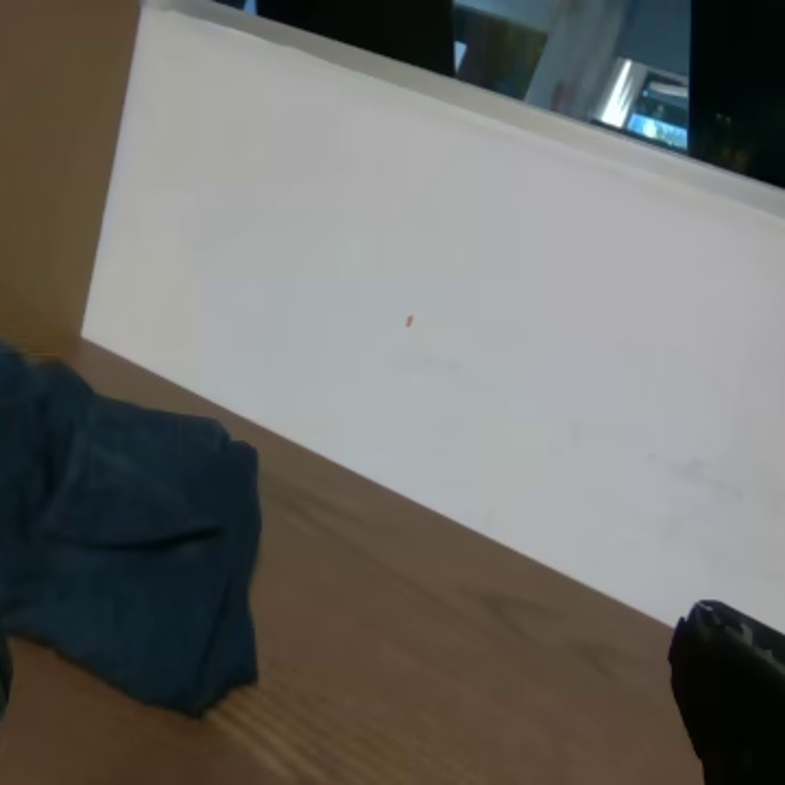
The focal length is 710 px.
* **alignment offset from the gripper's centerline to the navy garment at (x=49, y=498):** 19.5 cm to the left and 19.5 cm down.
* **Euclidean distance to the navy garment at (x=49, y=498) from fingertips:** 42.0 cm.
